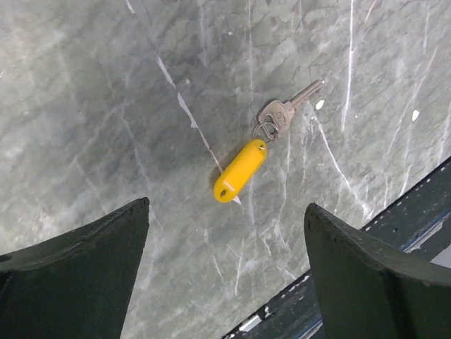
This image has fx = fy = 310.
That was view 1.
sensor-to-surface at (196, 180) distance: 19.7 centimeters
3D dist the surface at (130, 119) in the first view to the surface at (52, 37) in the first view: 5.1 centimeters
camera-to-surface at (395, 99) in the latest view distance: 24.1 centimeters
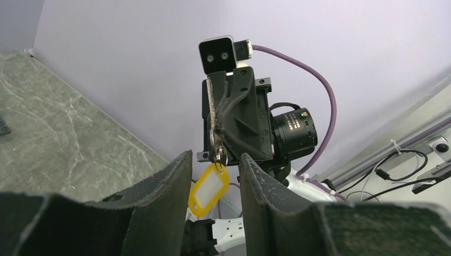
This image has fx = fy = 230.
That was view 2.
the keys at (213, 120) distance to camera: 16.1 centimeters
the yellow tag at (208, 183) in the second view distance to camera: 14.6 centimeters
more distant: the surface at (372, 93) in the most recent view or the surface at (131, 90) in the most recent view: the surface at (131, 90) in the most recent view
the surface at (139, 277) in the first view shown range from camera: 20.5 centimeters
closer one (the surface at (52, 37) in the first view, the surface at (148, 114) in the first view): the surface at (52, 37) in the first view
